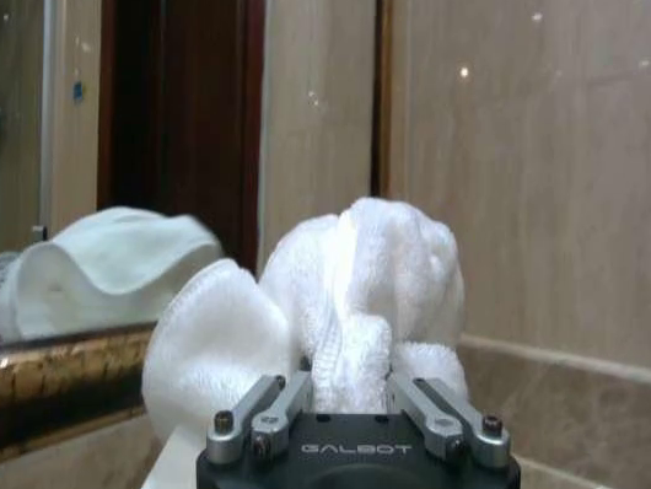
Input: Calculate the distance from the towel at (355, 294) to point (490, 208). Answer in millimeters. No need to be exact.
Output: 487 mm.
Input: Calculate the distance from point (69, 398) to point (345, 15). Answer in millimeters. No need to be exact.
Output: 705 mm.
Input: Calculate the distance from point (270, 320) to point (355, 53). Answer in millimeters. No need to be exact.
Output: 647 mm.
Input: Calculate the distance from point (533, 37) to point (351, 342). Answer in millimeters. No need to be exact.
Output: 569 mm.
